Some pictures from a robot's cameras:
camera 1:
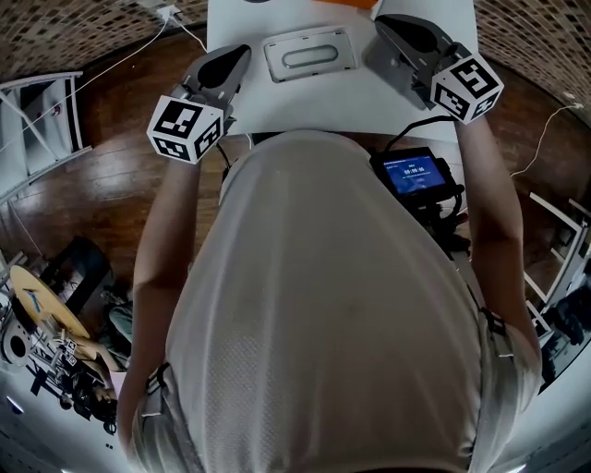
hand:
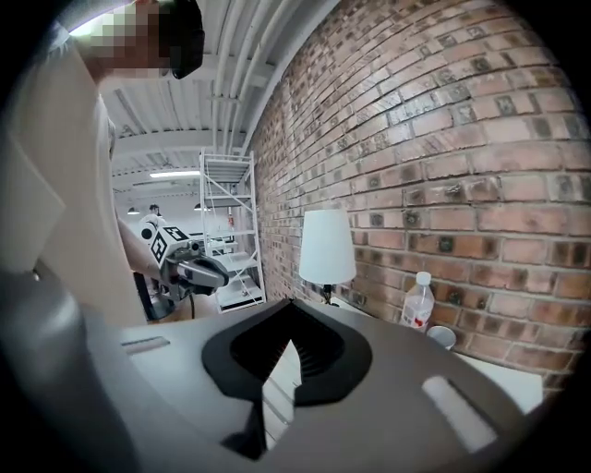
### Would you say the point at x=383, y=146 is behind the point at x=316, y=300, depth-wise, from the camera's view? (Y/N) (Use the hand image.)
N.

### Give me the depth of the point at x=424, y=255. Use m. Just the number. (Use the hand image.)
0.290

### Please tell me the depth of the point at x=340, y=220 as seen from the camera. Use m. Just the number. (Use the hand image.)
0.317

